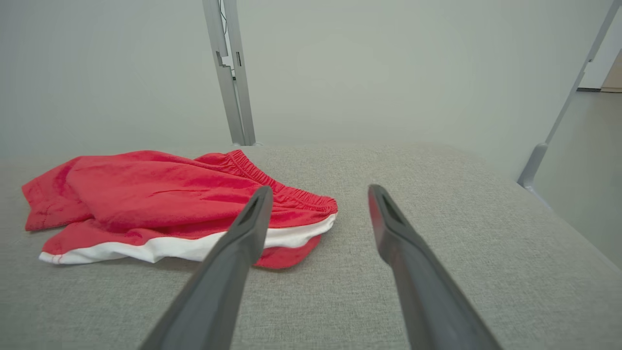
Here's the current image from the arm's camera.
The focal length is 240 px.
### Could you figure out which of the shorts near 160,194 and the point at 210,74 is farther away?
the point at 210,74

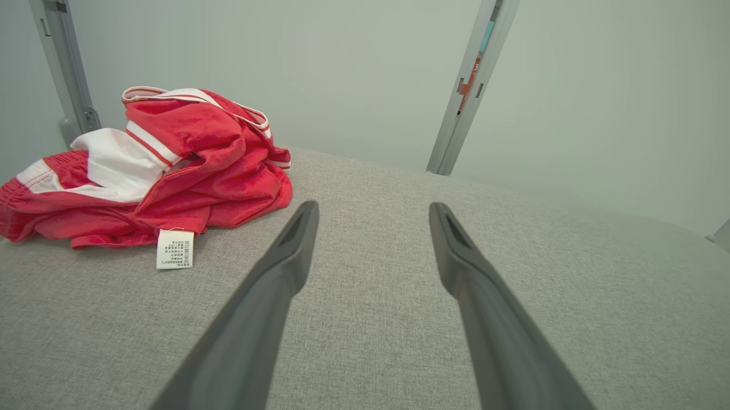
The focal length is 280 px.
### Could you figure out which of the garment near 189,170 and the point at 496,18 is farther away?
the point at 496,18

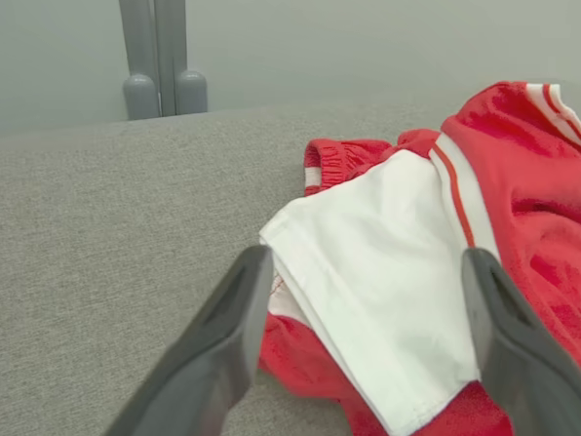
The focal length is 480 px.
### Could you figure out which of the garment near 538,194 and the point at 160,248 is farther away?
the point at 160,248

